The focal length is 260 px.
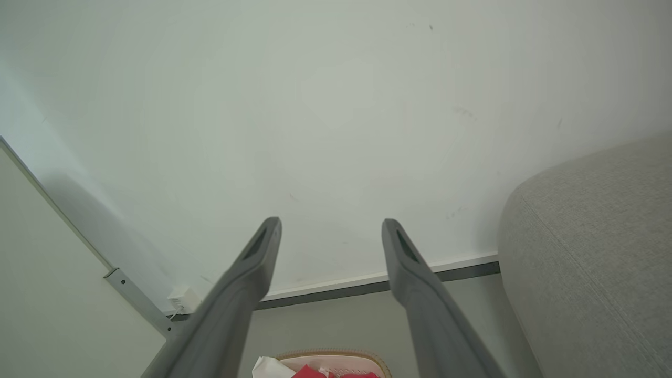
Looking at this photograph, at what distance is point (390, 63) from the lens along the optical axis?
0.474 meters

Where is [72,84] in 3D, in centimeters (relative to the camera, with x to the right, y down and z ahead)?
(-66.1, -31.5, 61.5)

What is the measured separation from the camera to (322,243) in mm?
722

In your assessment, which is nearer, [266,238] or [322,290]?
[266,238]

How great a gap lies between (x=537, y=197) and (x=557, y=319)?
0.562 ft

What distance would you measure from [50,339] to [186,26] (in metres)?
0.804

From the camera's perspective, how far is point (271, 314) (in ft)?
2.903

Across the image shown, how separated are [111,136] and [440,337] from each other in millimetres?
908

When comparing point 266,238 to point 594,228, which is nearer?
point 266,238

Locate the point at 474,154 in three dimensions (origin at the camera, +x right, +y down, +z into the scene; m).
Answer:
(0.292, -0.113, 0.526)

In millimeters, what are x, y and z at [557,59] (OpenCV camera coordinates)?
(386, -257, 419)

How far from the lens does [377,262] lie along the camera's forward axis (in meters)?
0.721

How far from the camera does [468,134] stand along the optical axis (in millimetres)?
509

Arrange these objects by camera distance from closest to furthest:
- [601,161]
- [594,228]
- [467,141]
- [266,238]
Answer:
[266,238] → [594,228] → [601,161] → [467,141]

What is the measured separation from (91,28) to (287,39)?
461 mm

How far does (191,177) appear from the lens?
0.693 metres

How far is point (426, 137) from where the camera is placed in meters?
0.528

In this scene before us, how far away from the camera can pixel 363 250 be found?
709 millimetres

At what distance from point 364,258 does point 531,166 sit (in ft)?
1.463

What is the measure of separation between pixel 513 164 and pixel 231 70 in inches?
24.43

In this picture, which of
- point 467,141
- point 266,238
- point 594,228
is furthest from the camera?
point 467,141

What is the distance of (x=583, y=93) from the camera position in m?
0.435

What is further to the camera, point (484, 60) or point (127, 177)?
point (127, 177)
